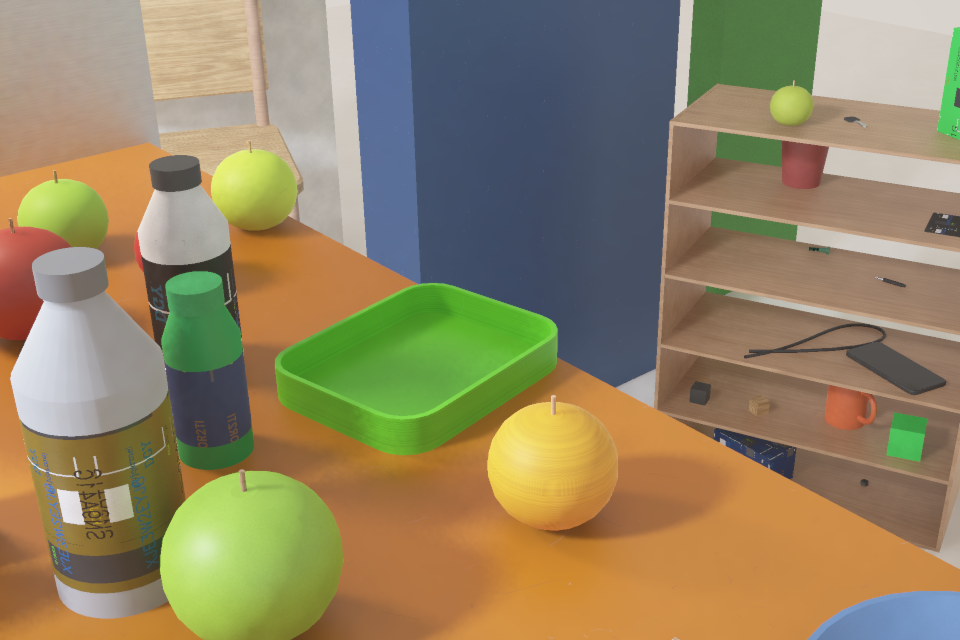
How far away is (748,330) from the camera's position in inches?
83.54

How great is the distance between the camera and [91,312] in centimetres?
51.7

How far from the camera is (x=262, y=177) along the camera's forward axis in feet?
3.124

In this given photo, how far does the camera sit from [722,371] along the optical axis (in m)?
2.263

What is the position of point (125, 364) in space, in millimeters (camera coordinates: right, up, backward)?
(-155, -19, -522)

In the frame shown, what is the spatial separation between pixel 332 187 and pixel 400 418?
246.5 centimetres

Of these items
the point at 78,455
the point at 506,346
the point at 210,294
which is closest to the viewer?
the point at 78,455

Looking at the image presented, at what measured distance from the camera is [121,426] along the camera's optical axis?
0.524 metres

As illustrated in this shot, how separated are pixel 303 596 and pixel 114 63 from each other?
78.4 centimetres

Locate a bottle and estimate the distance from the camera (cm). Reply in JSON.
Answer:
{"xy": [97, 439], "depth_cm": 52.1}

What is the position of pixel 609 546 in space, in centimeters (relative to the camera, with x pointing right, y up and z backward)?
(6.6, -11.5, -60.7)

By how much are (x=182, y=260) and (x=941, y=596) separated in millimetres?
460

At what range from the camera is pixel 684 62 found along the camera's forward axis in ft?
15.720

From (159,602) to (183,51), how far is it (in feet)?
6.948

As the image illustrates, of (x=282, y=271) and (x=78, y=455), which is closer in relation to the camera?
(x=78, y=455)

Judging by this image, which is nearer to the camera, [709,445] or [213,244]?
[709,445]

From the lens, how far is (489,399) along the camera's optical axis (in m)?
0.720

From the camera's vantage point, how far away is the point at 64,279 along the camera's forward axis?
505 millimetres
